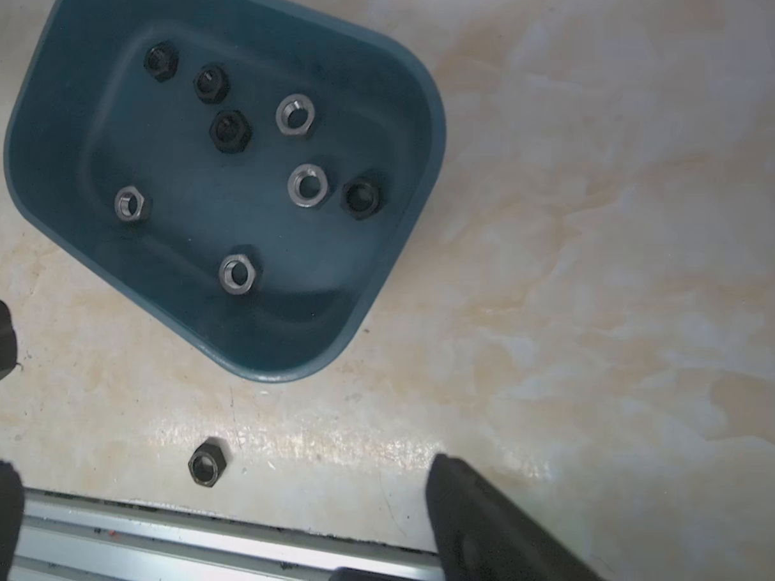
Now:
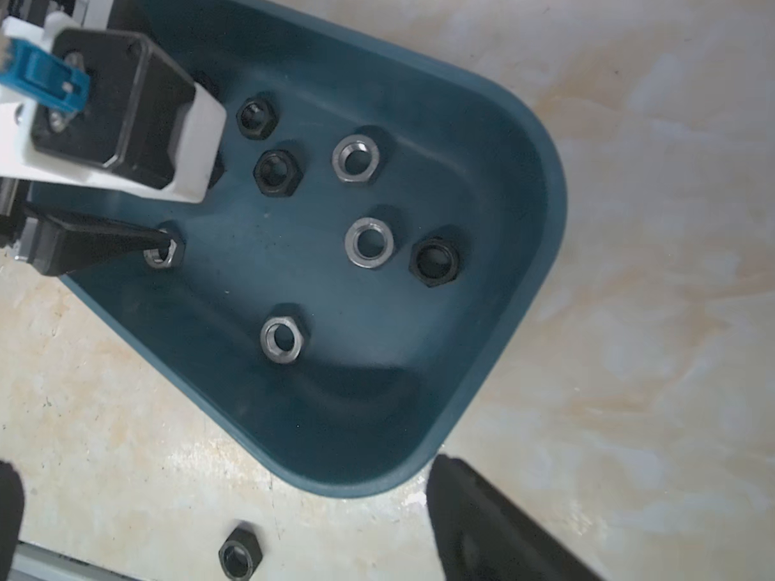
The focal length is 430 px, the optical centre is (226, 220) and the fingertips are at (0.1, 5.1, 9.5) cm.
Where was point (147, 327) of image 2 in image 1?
[121, 267]
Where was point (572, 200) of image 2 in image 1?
[452, 138]
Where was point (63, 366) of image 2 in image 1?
[41, 321]
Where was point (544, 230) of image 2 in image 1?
[428, 163]
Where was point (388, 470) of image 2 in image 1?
[318, 354]
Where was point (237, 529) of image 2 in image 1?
[204, 443]
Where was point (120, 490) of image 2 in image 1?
[99, 425]
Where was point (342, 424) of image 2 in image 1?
[288, 338]
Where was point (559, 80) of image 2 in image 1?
[457, 44]
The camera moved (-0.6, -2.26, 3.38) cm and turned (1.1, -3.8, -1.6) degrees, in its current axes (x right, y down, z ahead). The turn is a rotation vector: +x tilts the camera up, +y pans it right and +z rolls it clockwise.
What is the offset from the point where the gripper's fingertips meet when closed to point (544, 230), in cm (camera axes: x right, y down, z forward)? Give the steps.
Same point in image 1: (428, 163)
Lens distortion: small
With the camera's turn undone = (428, 163) rotated by (-1.1, 3.8, 1.6) degrees = (465, 176)
Disparity in x = 465 - 544 = -79 px
Pixels from centre = 465 - 226 = 239 px
Depth = (focal length · move right - pixels from centre · move ahead) / disparity = (430 · (-0.6) - 239 · 3.38) / (-79) = (-258 - 807.82) / (-79) = -1065.82 / (-79) = 13.5 cm
Right of the camera = (x - centre x) · depth / focal length = (544 - 226) · 13.5 / 430 = 10.0 cm
Down from the camera = (y - centre y) · depth / focal length = (230 - 220) · 13.5 / 430 = 0.3 cm
Offset = (right, down, depth) - fingertips = (10.0, 0.3, 13.5) - (0.1, 5.1, 9.5) = (9.9, -4.8, 4.0) cm
Between the fingers? no
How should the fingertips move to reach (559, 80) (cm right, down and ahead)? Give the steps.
Same point in image 1: (457, 44)
Lens distortion: small
With the camera's turn undone = (457, 44) rotated by (-1.1, 3.8, 1.6) degrees = (498, 54)
Disparity in x = 498 - 559 = -61 px
Pixels from centre = 498 - 226 = 272 px
Depth = (focal length · move right - pixels from centre · move ahead) / disparity = (430 · (-0.6) - 272 · 3.38) / (-61) = (-258 - 919.36) / (-61) = -1177.36 / (-61) = 19.3 cm
Right of the camera ≈ 15.0 cm
Down from the camera ≈ -5.9 cm
Offset = (right, down, depth) - fingertips = (15.0, -5.9, 19.3) - (0.1, 5.1, 9.5) = (14.9, -11.0, 9.8) cm
Between the fingers? no
